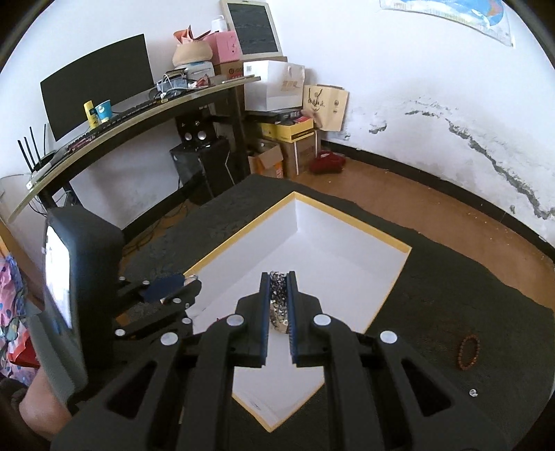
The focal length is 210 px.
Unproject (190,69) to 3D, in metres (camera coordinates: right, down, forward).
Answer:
(-0.464, -0.830, 0.819)

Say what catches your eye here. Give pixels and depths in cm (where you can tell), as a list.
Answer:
- bunched chain (278, 301)
- red bead bracelet (469, 351)
- dark cloth (451, 295): 30.3 cm

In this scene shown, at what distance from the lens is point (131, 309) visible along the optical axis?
0.360 metres

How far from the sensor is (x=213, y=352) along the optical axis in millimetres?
61

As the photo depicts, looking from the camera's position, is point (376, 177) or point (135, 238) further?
point (376, 177)

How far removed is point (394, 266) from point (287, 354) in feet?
0.736

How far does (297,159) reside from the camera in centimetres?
140.4

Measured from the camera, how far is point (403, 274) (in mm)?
361

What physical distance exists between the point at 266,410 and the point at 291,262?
0.279 metres

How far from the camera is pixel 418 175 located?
127.2cm

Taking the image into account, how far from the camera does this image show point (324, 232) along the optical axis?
40.7cm

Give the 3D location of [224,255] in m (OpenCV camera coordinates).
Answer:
(-0.089, 0.045, 0.340)

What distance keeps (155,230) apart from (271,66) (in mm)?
1239

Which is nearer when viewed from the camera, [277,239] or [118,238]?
[118,238]

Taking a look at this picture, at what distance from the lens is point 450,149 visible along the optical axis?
0.989 m

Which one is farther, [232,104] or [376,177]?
[376,177]

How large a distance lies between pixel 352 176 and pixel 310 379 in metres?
1.398

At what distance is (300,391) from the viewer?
0.240 m
